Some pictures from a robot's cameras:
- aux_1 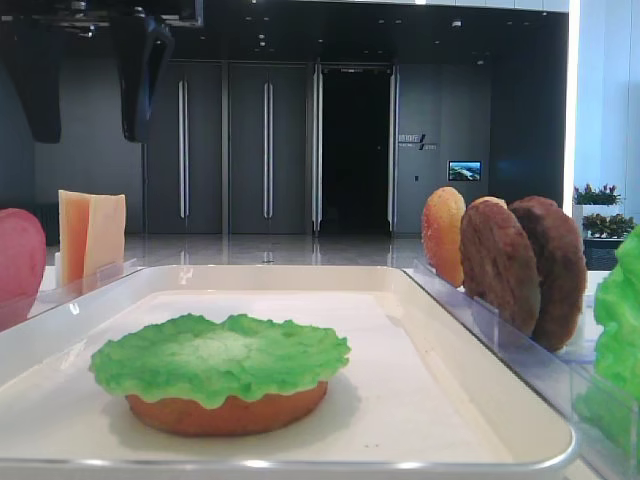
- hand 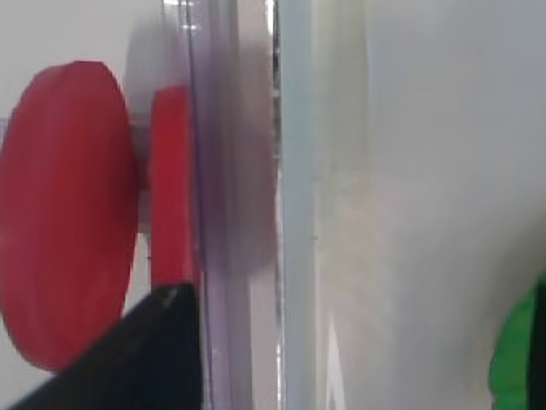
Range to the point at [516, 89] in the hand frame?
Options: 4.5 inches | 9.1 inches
9.1 inches
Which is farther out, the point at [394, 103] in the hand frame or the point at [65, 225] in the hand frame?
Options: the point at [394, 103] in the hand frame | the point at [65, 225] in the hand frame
the point at [394, 103] in the hand frame
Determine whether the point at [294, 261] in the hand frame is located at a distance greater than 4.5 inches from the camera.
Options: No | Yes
Yes
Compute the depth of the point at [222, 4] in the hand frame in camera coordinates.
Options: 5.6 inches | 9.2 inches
9.2 inches
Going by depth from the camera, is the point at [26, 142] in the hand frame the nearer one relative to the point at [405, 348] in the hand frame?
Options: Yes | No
Yes
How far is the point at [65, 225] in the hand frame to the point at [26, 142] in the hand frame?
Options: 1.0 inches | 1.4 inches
1.0 inches
